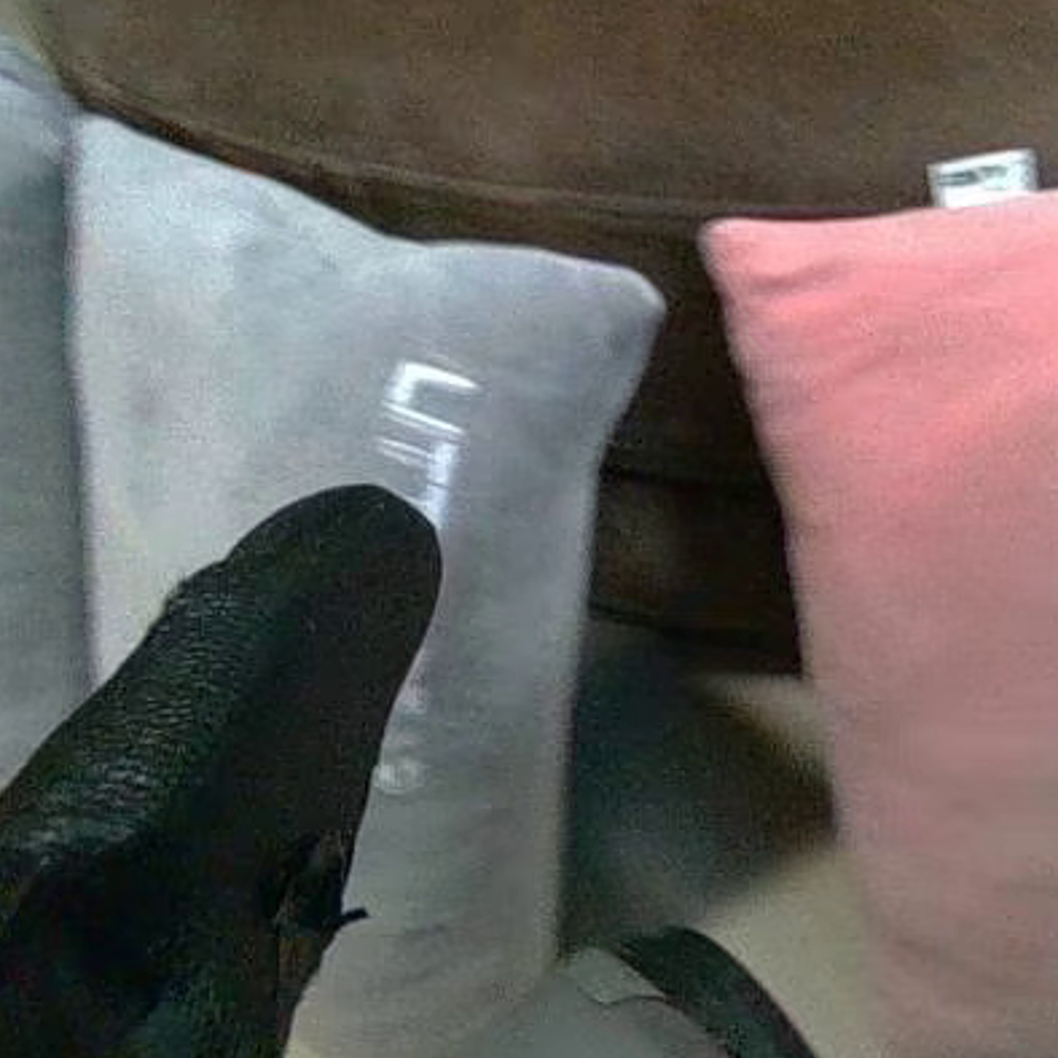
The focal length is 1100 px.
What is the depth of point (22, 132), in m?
0.431
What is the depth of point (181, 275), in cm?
35.8
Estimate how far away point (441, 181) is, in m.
0.399
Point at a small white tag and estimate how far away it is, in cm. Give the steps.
Pixel: (981, 173)
Edges: (931, 188), (1037, 169)
Apparent span = sqrt((1037 - 931)**2 + (188 - 169)**2) = 108 px
Physical span ~ 3.4 cm
Depth = focal length * physical span / apparent span = 1100 * 3.4 / 108 = 34.6 cm
